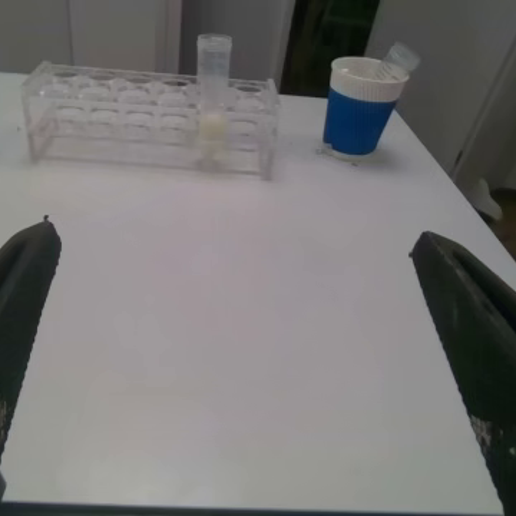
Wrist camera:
If the camera pans steadily, which direction, right or left, makes the white blue-banded cup drop out of view soonest?

Left

Should a rope on the white blue-banded cup be pulled rightwards to centre it in the frame?

No

